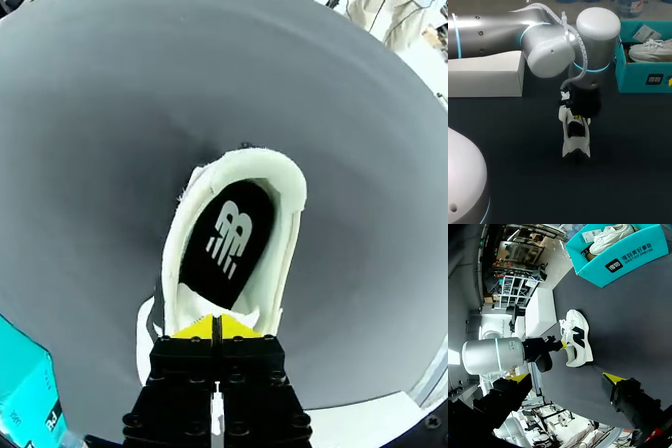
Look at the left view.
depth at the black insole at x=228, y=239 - 16.9 centimetres
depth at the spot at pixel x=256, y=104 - 20.4 centimetres
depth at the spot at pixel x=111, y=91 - 18.9 centimetres
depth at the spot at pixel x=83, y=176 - 19.5 centimetres
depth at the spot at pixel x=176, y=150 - 20.2 centimetres
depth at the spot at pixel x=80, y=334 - 20.8 centimetres
